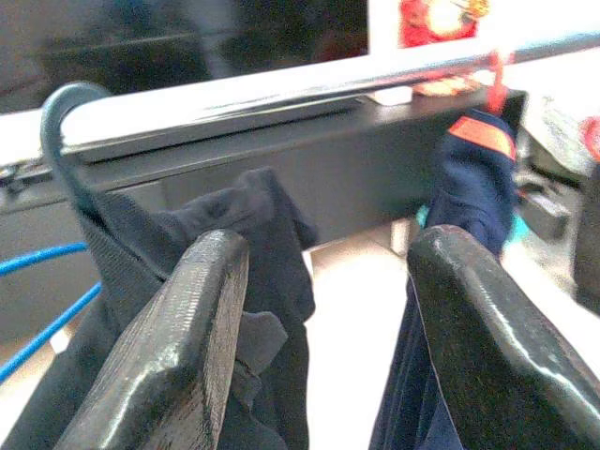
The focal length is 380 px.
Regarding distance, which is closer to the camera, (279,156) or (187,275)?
(187,275)

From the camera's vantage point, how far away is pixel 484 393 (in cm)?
6.4

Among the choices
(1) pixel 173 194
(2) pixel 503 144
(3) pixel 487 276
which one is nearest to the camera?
(3) pixel 487 276

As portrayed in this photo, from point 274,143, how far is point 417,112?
0.38 meters

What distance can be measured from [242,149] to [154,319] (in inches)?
32.61

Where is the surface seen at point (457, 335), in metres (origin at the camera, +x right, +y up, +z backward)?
(0.029, -0.021, -0.072)

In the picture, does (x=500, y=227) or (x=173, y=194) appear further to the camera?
(x=173, y=194)

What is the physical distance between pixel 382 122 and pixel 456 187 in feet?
2.34

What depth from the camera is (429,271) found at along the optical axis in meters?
0.09

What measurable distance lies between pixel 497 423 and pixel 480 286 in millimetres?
22

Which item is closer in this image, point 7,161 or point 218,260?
point 218,260

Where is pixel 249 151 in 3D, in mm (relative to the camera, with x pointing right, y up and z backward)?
(-119, 159, -848)

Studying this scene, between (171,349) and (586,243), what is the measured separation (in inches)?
45.59

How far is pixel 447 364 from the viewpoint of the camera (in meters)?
0.08

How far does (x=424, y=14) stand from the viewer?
3.446 ft

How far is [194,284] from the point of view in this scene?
6.8 centimetres

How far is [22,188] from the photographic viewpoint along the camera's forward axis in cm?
82.0

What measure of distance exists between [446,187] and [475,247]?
0.611 feet

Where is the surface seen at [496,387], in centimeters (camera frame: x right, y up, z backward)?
(3.1, -2.7, -6.1)

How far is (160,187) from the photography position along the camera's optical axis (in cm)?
80.8

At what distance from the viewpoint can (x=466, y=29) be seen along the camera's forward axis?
109.5 cm

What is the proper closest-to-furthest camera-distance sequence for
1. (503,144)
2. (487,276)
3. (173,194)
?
(487,276) → (503,144) → (173,194)

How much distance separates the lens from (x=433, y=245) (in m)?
0.09
